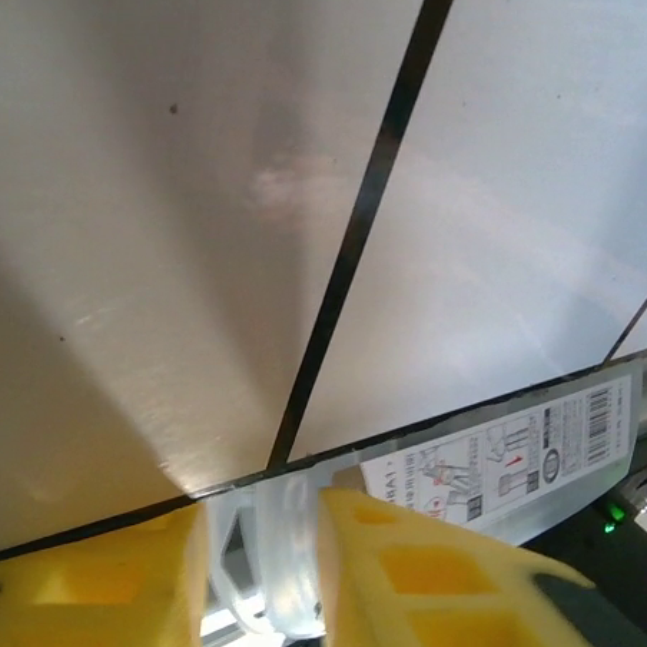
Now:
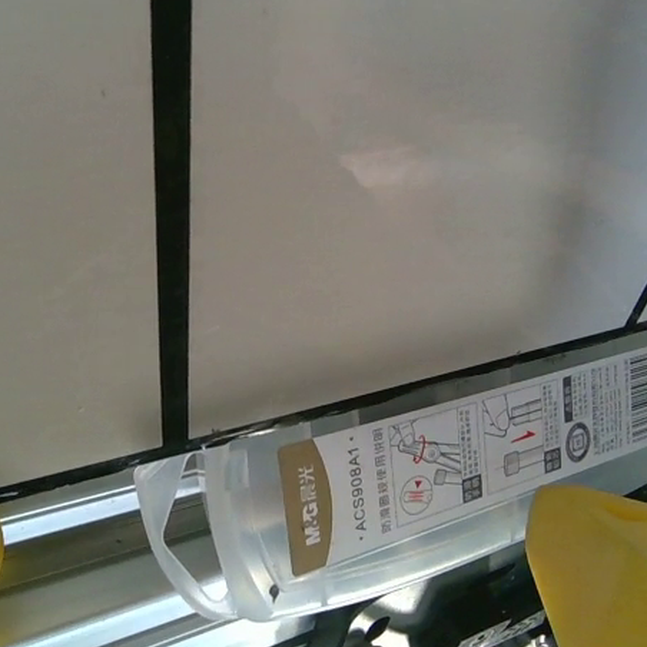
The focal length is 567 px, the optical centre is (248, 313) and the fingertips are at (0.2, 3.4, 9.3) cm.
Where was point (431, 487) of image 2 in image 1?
[445, 507]
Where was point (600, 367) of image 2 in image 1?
[570, 400]
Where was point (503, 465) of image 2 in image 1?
[498, 487]
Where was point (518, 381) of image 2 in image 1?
[512, 413]
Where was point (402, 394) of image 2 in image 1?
[434, 424]
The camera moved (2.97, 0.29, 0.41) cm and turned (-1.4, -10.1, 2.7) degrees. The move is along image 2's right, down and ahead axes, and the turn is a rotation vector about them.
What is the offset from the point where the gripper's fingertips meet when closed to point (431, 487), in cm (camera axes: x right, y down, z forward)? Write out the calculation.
Same point in image 1: (445, 507)
Lens distortion: small
With the camera's turn undone = (445, 507) rotated by (1.4, 10.1, -2.7) degrees = (573, 494)
Disparity in x = 573 − 431 = 142 px
Pixels from centre = 573 − 248 = 325 px
Depth = (focal length × move right − pixels from centre × move ahead) / disparity = (567 × 2.97 − 325 × 0.41) / 142 = (1683.99 − 133.25) / 142 = 1550.74 / 142 = 10.9 cm
Right of the camera = (x − centre x) × depth / focal length = (431 − 248) × 10.9 / 567 = 3.5 cm
Down from the camera = (y − centre y) × depth / focal length = (487 − 313) × 10.9 / 567 = 3.3 cm
From the fingertips = (right, down, depth) − fingertips = (3.5, 3.3, 10.9) − (0.2, 3.4, 9.3) = (3.3, -0.1, 1.6) cm
Between the fingers? maybe
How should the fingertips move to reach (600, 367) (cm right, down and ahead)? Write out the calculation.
Same point in image 1: (570, 400)
Lens distortion: small
With the camera's turn undone = (570, 400) rotated by (1.4, 10.1, -2.7) degrees = (721, 377)
Disparity in x = 721 − 600 = 121 px
Pixels from centre = 721 − 248 = 473 px
Depth = (focal length × move right − pixels from centre × move ahead) / disparity = (567 × 2.97 − 473 × 0.41) / 121 = (1683.99 − 193.93) / 121 = 1490.06 / 121 = 12.3 cm
Right of the camera = (x − centre x) × depth / focal length = (600 − 248) × 12.3 / 567 = 7.6 cm
Down from the camera = (y − centre y) × depth / focal length = (367 − 313) × 12.3 / 567 = 1.2 cm
From the fingertips = (right, down, depth) − fingertips = (7.6, 1.2, 12.3) − (0.2, 3.4, 9.3) = (7.4, -2.2, 3.0) cm
Between the fingers? no
